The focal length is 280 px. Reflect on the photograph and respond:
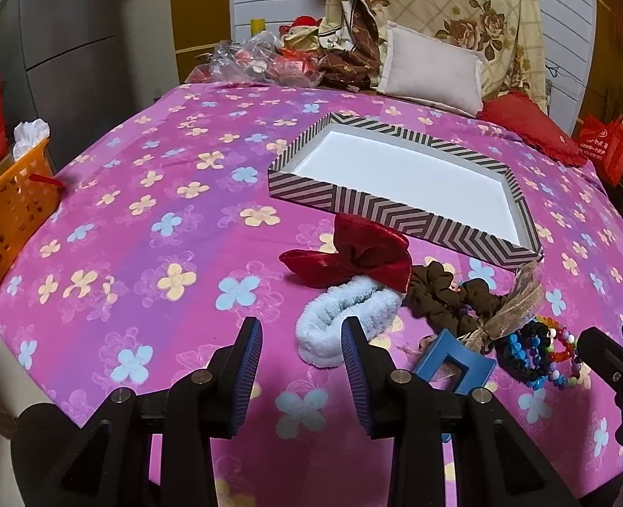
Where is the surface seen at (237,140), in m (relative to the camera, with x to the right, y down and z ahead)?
(-0.129, -0.198, 0.441)

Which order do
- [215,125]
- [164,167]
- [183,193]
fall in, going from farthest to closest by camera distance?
[215,125] > [164,167] > [183,193]

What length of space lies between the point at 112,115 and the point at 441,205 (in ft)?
4.708

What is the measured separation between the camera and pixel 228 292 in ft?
0.758

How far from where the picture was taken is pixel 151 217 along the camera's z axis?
29.7 cm

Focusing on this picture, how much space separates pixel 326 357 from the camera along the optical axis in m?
0.173

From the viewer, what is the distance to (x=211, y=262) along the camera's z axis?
253mm

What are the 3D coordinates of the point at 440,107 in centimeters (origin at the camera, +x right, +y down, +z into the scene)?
(46.1, -51.7, 80.4)

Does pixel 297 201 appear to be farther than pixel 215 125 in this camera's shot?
No

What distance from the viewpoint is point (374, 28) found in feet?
2.506

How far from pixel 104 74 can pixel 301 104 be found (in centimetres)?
106.6

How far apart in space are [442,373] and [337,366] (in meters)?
0.080

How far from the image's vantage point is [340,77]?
821mm

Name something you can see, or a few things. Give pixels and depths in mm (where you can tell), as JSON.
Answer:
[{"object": "empty striped box", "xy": [392, 215], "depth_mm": 275}, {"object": "red bow", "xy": [347, 257], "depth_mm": 183}, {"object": "pale blue fluffy band", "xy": [343, 316]}, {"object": "blue clip", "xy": [450, 363], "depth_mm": 167}, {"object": "brown scrunchie", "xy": [442, 298], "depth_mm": 199}]

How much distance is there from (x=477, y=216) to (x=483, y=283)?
174 mm

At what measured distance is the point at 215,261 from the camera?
254mm

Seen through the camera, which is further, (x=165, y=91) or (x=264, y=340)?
(x=165, y=91)

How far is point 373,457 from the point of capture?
5.62 inches
